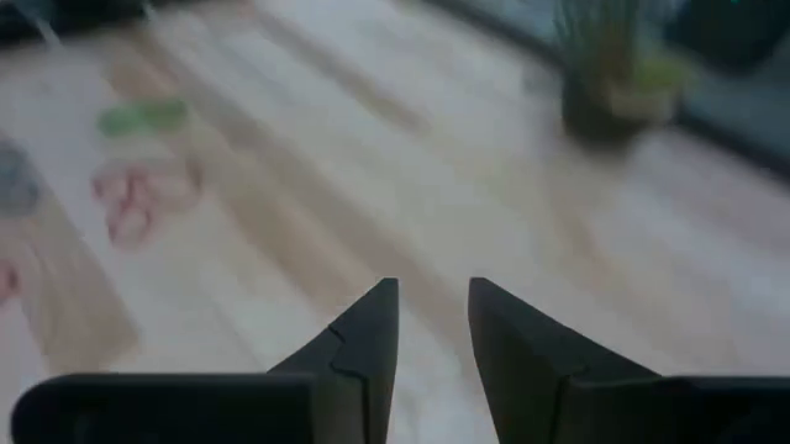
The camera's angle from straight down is 38 degrees.
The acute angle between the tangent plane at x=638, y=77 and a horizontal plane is 64 degrees.
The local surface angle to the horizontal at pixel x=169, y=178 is 0 degrees.
